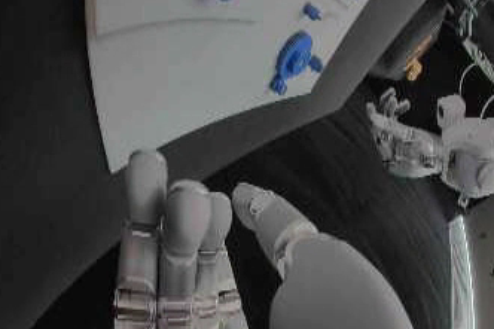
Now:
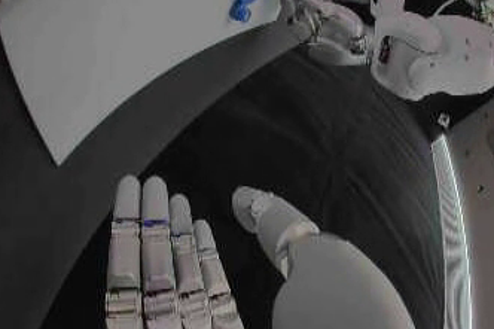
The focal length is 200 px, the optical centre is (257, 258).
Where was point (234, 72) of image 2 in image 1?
[268, 132]
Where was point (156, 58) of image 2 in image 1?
[205, 112]
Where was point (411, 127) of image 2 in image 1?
[430, 204]
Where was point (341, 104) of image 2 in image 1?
[364, 174]
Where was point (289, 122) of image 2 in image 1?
[312, 184]
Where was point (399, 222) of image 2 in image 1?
[408, 297]
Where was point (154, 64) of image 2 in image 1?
[202, 117]
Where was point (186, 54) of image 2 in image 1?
[230, 113]
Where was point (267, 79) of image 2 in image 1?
[297, 139]
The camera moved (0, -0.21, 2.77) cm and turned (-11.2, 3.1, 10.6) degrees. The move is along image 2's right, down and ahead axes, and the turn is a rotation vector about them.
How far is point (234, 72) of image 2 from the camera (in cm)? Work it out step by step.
Match in image 1: (268, 132)
Lens distortion: too large to triangulate
Estimated depth ≈ 31.2 cm
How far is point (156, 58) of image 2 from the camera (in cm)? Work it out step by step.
Match in image 1: (205, 112)
Lens distortion: too large to triangulate
Estimated depth ≈ 13.8 cm
